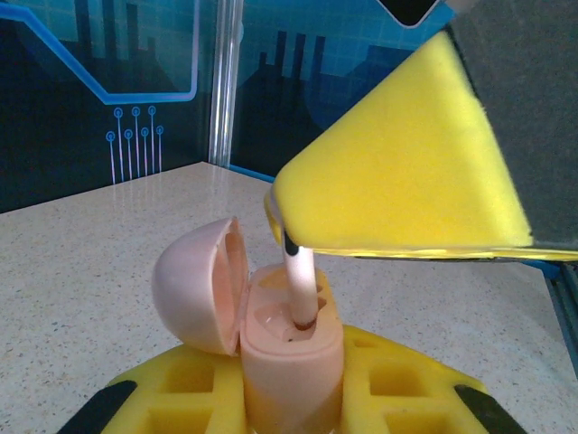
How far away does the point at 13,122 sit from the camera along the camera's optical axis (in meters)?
0.469

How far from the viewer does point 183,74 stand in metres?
0.704

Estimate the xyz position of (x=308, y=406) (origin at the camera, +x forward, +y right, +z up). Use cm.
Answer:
(6.1, 0.3, -3.3)

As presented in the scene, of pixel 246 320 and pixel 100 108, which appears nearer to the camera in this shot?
pixel 246 320

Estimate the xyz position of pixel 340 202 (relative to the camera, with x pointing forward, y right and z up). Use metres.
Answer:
(0.060, 0.009, 0.002)

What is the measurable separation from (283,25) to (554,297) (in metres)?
0.676

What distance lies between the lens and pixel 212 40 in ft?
2.442

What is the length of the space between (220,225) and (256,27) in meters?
0.764

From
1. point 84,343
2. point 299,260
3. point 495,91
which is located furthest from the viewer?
point 84,343

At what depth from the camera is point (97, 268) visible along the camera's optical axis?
402mm

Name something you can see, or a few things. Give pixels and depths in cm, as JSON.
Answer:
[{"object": "charging case", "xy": [289, 363], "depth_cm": 5.9}]

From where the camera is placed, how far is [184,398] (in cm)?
5.9

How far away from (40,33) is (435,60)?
1.931 ft

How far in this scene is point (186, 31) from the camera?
67.7cm

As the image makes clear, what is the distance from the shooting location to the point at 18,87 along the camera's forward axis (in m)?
0.461

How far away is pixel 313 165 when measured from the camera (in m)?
0.062

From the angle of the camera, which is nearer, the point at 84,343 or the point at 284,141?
the point at 84,343

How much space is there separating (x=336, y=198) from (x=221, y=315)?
2.9cm
